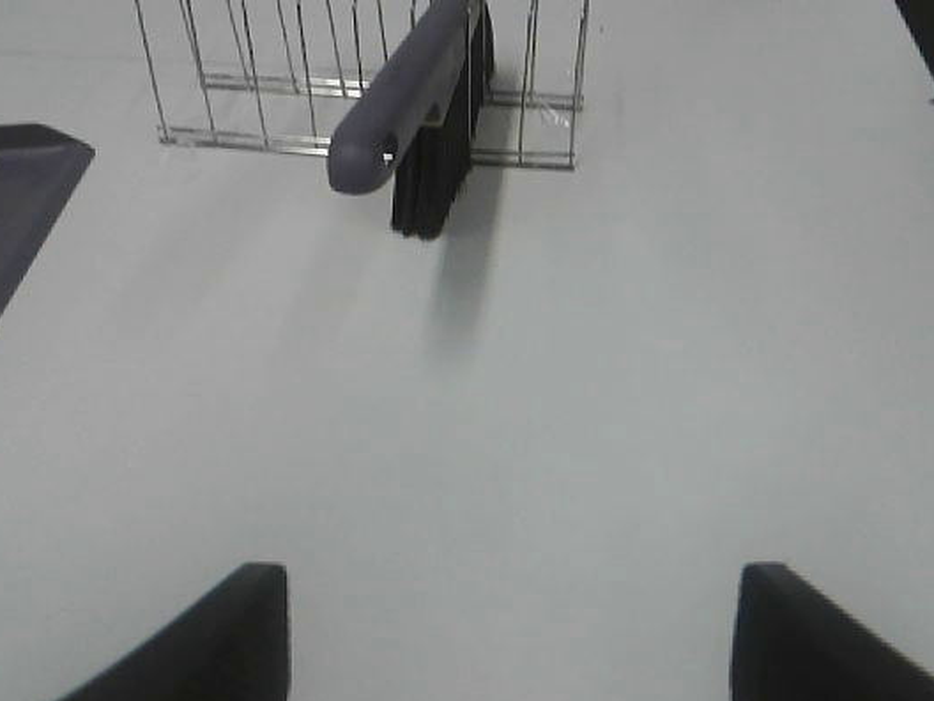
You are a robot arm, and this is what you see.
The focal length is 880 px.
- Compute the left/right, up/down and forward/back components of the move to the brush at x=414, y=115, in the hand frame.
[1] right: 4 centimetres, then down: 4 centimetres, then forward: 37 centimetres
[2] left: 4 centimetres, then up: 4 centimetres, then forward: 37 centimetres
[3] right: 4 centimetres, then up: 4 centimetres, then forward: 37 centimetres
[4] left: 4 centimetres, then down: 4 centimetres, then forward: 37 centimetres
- 2
